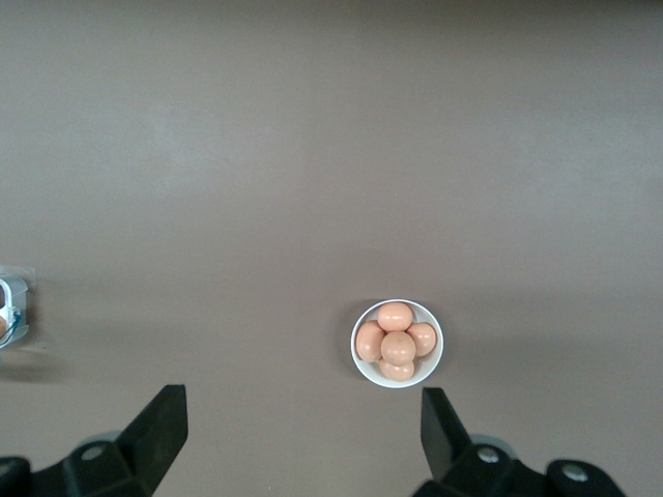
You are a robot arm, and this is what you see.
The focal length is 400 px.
How far should the end effector advance along its axis to be level with the brown egg at <369, 333>? Answer: 13.5 inches
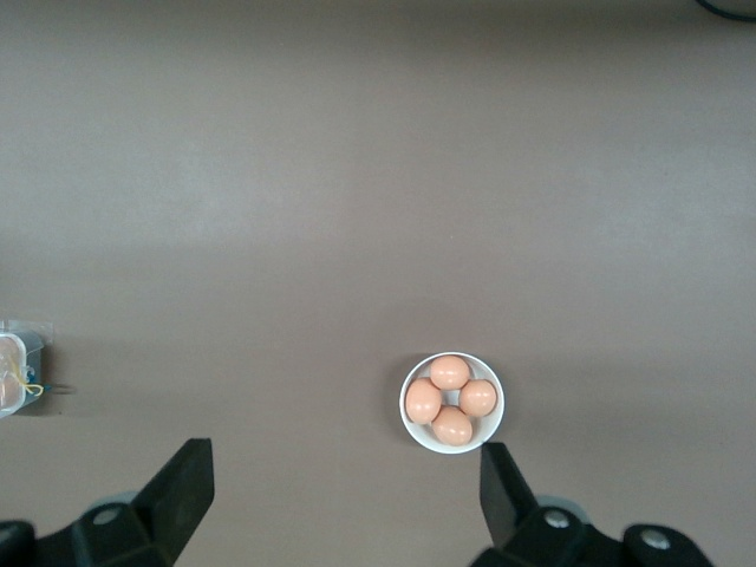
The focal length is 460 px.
How far should the end effector advance along its axis to be level with the bowl at <484, 425>? Answer: 13.6 inches
